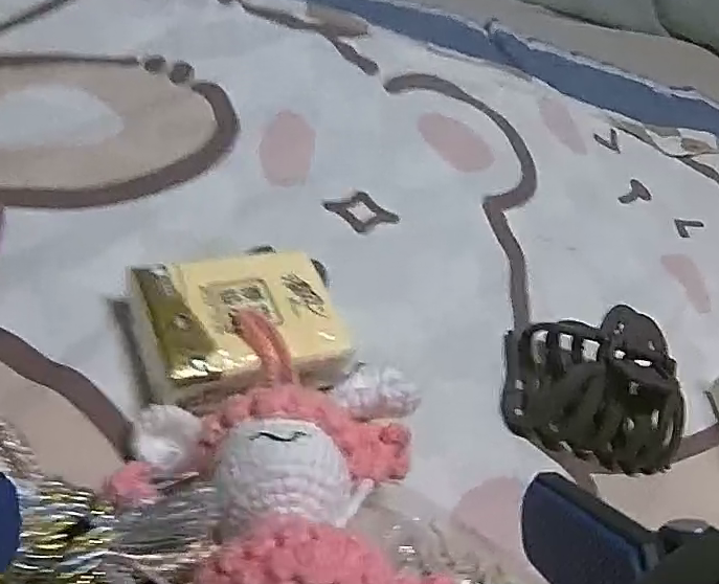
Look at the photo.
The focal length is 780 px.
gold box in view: 1
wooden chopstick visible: 0
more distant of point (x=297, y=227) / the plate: not in the image
